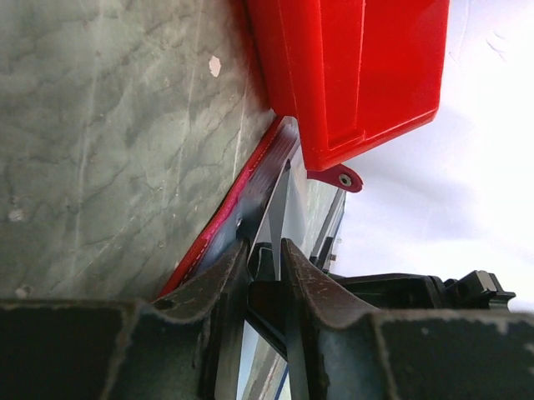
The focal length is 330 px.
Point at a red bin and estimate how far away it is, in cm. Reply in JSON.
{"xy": [353, 67], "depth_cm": 11.7}
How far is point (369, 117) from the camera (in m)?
0.155
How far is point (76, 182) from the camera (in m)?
0.066
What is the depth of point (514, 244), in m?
0.598
